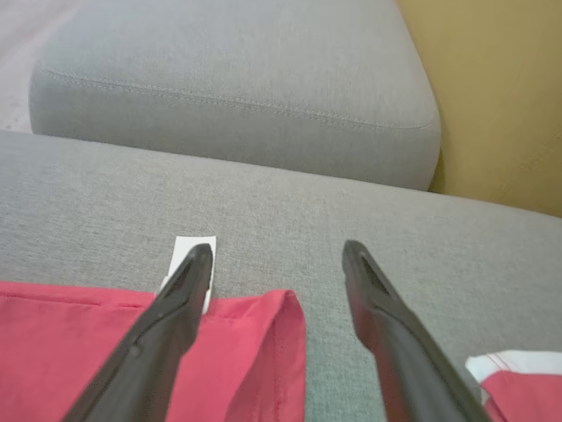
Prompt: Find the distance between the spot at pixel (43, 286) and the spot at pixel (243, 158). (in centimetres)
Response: About 27.6 cm.

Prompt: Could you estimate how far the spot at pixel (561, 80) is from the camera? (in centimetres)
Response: About 32.8 cm.

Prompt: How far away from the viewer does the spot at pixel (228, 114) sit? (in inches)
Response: About 15.6 in.

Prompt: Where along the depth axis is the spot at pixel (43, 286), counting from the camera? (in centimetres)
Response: About 16.8 cm.

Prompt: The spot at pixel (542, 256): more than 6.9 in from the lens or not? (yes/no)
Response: Yes.

